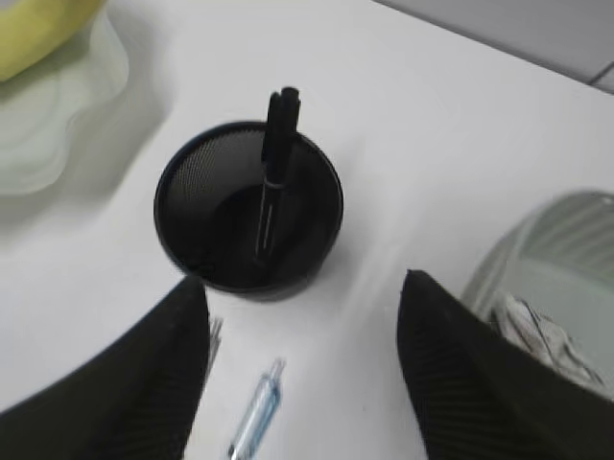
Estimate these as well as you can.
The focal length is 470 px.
how far in front of the tool tip is the blue-barrelled pen, along the approach
Round it. Reply in plain English. 11 centimetres ahead.
What lateral offset separates the waste paper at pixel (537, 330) from the gripper's fingertips? Round it. Reply in plain English. From here, 13 centimetres to the right.
Along the approach direction, how far is the waste paper past the fingertips? Round it. Reply in plain English. Approximately 11 centimetres.
From the gripper's perspective, how far above or below its aim is the blue-barrelled pen? Round it. Reply in plain English. Just 15 centimetres down.
How far is the blue-barrelled pen laterally from where the fingertips are? Round it. Reply in plain English. About 3 centimetres to the left.
